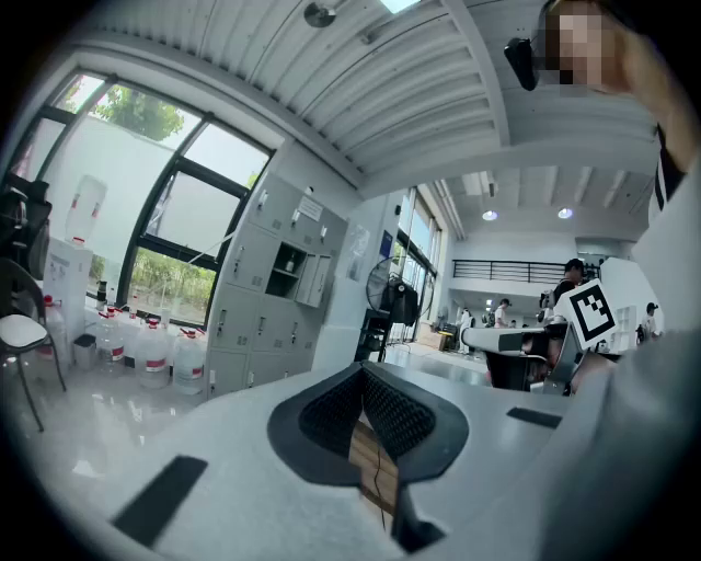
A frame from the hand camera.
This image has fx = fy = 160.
Along the viewing direction, how far away is the lockers at (269, 311)? [feet] Roughly is fine. 4 ft
Can you tell how far the spot at pixel (417, 216) is from the camera? [feet] Roughly is fine. 15 ft
what is distance of the spot at pixel (301, 168) to the camera
[feet] Roughly is fine. 6 ft
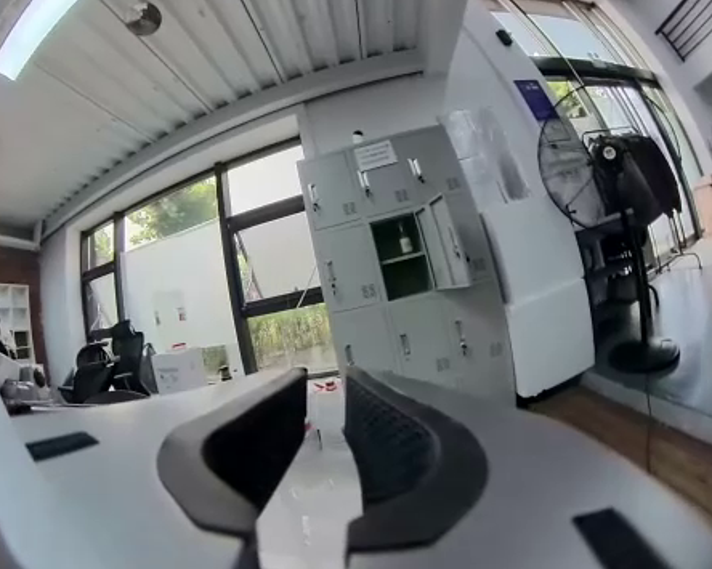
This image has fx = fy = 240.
Along the viewing direction, how far away is the spot at pixel (178, 374)? [feet] Roughly is fine. 5 ft
Can you tell how far the spot at pixel (515, 377) is from the camera? [feet] Roughly is fine. 4 ft
what is distance of the spot at pixel (154, 215) to the camera
[feet] Roughly is fine. 7 ft
